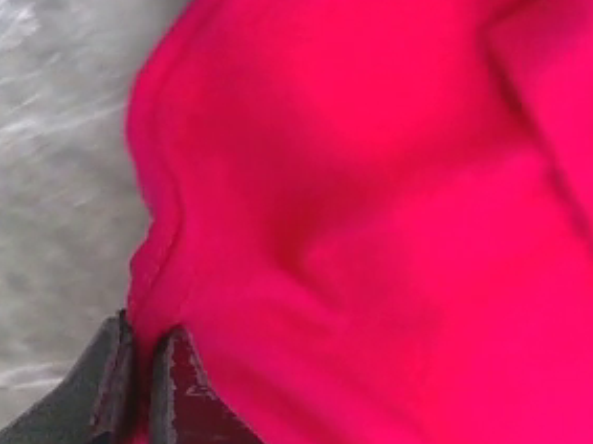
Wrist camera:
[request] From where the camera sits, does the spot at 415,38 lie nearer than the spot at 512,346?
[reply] yes
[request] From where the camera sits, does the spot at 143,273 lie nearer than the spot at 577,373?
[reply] yes
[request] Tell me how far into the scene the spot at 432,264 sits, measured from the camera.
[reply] 201 millimetres
